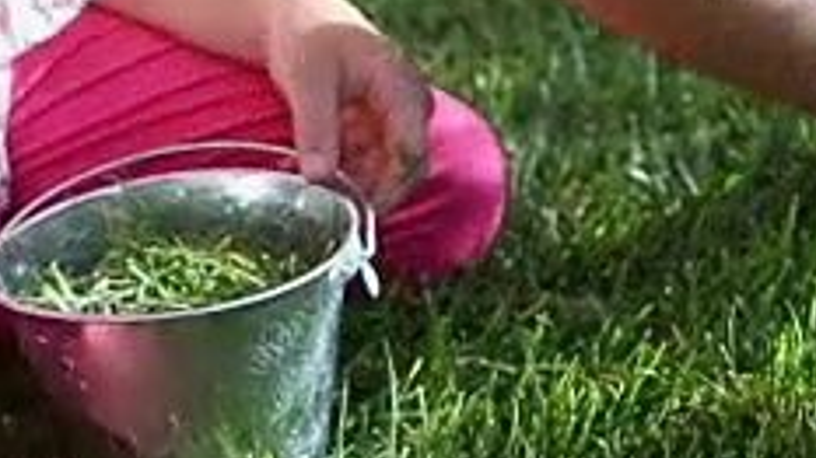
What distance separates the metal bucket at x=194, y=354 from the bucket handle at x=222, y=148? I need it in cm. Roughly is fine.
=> 17 cm
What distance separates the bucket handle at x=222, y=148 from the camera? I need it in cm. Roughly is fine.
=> 163 cm
